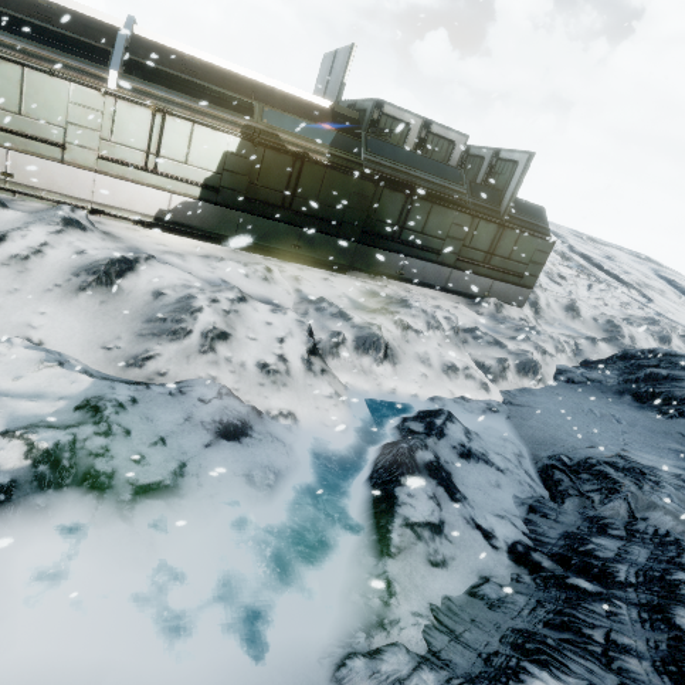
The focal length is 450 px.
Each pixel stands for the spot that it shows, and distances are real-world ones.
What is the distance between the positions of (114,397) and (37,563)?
7.23 feet

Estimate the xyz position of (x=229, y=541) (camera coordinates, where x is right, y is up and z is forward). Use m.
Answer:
(-1.26, -2.18, 4.91)

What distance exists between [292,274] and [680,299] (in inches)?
1458

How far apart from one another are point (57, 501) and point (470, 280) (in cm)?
1394

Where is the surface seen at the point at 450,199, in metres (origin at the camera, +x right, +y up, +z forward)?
(3.35, 4.53, 14.59)

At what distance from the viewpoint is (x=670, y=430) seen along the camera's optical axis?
34.2 feet

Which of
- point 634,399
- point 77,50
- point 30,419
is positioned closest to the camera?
point 30,419

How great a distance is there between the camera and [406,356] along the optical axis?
34.1 feet

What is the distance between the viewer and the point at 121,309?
759 centimetres

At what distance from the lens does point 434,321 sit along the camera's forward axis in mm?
11656

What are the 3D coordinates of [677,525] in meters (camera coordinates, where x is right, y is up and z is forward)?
(4.28, -2.35, 6.19)

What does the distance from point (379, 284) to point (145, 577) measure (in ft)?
37.6

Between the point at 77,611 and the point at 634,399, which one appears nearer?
the point at 77,611

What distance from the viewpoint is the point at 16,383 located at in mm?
5554

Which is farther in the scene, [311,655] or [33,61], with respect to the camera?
[33,61]

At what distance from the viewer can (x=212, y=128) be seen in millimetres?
10999

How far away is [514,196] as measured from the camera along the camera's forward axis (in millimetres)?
15241

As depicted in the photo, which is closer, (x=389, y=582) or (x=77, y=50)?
(x=389, y=582)

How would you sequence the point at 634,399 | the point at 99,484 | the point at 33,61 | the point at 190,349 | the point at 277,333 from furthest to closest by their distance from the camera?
the point at 634,399 → the point at 33,61 → the point at 277,333 → the point at 190,349 → the point at 99,484

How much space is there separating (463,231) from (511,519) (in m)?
10.3

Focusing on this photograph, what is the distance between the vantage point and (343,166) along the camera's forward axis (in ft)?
42.2

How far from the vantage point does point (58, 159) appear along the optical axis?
1014 centimetres

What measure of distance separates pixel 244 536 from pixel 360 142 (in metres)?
11.9
